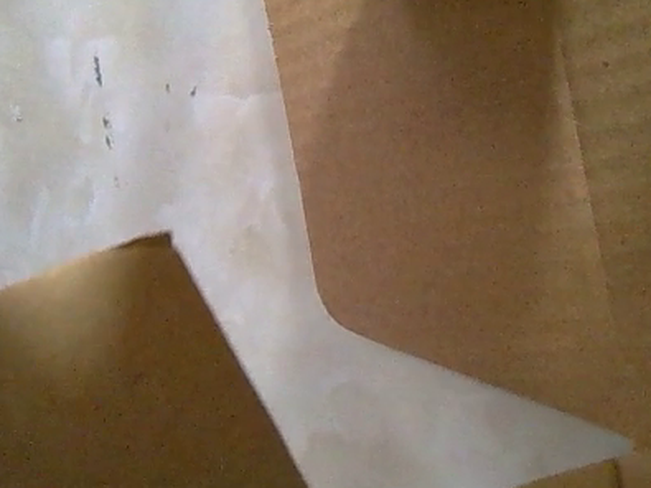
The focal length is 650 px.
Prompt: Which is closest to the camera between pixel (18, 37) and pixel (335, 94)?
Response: The nearer one is pixel (335, 94).

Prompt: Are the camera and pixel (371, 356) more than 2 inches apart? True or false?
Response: True.

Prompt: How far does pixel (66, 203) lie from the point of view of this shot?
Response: Roughly 6.6 inches from the viewpoint.

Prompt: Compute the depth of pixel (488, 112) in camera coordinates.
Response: Pixel (488, 112) sits about 3.6 inches away.

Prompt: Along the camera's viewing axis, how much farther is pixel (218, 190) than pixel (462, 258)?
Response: Around 1.3 inches, I think.

